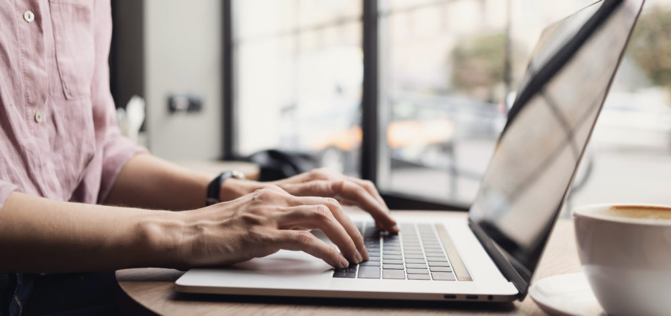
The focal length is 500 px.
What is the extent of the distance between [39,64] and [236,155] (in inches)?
135

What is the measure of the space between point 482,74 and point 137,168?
2.30 metres

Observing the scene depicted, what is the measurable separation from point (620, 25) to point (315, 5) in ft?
10.7

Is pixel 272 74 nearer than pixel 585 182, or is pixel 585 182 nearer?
pixel 585 182

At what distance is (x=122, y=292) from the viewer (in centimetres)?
50

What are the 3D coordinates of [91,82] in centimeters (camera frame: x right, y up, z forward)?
(-45, 14, 93)

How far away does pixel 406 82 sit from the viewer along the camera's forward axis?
10.2ft

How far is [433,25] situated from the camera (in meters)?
2.84

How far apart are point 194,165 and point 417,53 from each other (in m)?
1.47

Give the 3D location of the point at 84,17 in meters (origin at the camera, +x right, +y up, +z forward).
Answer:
(-0.44, 0.24, 0.87)

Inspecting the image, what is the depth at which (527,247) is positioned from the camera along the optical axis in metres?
0.48

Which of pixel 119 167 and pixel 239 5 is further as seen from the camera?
pixel 239 5

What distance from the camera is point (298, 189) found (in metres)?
0.78

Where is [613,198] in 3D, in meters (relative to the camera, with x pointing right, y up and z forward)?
(1.84, -0.27, 3.33)

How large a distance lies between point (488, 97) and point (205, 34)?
7.71 ft

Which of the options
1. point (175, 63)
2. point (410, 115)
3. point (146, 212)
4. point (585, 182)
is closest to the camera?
point (146, 212)

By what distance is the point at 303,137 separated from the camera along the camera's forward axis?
373 cm

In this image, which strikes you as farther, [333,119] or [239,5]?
[239,5]

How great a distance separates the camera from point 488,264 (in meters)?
0.55

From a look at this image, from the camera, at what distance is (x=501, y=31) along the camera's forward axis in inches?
95.4

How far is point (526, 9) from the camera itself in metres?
2.34

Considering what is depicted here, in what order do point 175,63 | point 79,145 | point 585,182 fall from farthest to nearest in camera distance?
point 175,63, point 585,182, point 79,145

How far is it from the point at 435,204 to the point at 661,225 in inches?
88.0
